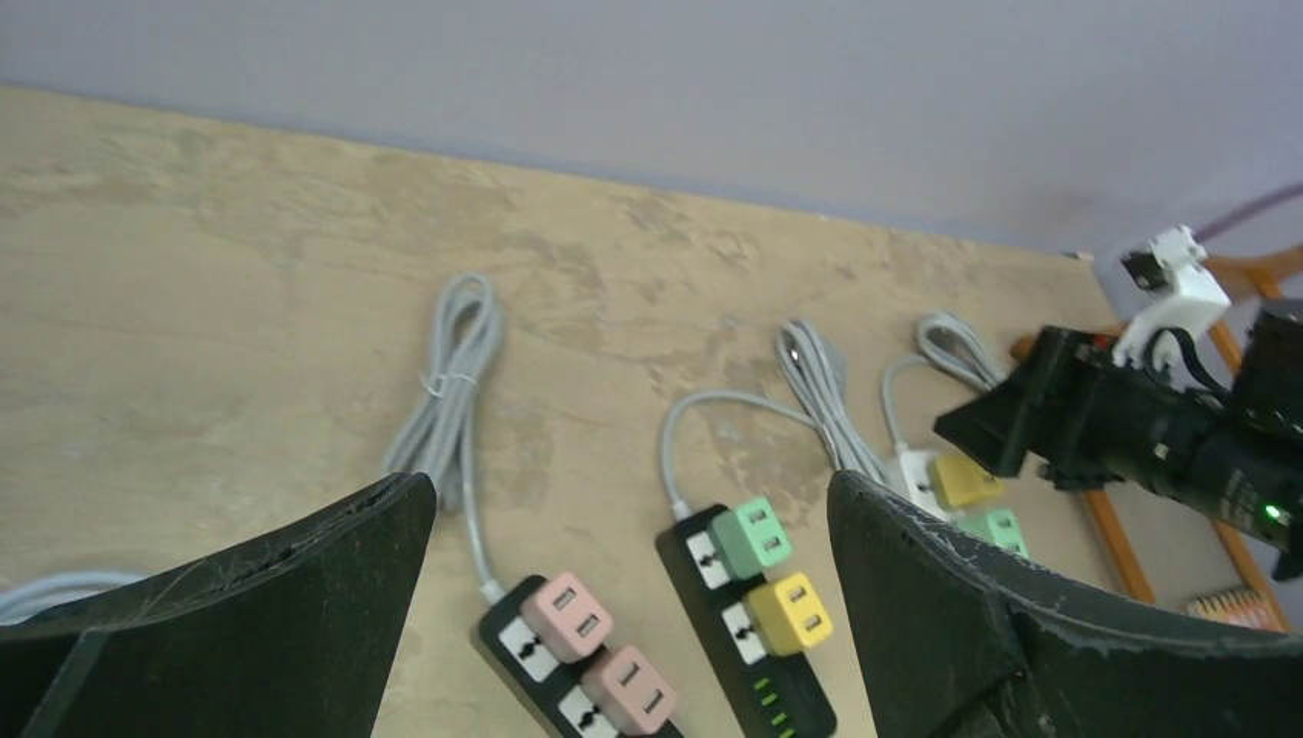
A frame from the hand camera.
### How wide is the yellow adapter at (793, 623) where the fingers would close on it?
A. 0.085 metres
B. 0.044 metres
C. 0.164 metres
B. 0.044 metres

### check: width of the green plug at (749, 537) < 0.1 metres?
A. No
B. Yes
B. Yes

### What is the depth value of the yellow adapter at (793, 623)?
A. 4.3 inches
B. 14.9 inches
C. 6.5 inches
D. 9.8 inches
B. 14.9 inches

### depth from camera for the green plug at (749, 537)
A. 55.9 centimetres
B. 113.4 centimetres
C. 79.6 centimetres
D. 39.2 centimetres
D. 39.2 centimetres

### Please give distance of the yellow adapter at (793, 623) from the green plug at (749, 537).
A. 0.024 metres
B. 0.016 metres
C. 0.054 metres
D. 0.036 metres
C. 0.054 metres

